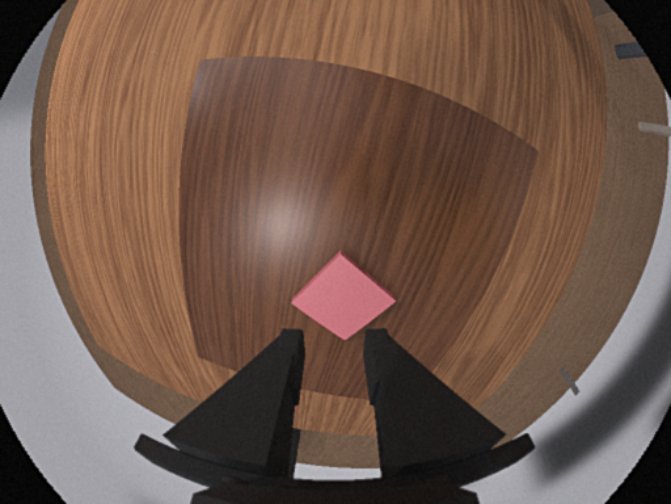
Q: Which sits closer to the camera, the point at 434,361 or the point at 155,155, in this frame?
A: point at 155,155
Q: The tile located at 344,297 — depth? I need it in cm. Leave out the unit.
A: 19.9
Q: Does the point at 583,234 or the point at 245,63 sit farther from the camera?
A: point at 583,234
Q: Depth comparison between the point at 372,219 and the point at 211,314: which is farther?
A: point at 211,314
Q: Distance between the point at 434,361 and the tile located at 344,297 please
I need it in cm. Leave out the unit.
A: 15.7
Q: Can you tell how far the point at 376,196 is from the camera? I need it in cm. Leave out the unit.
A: 17.1
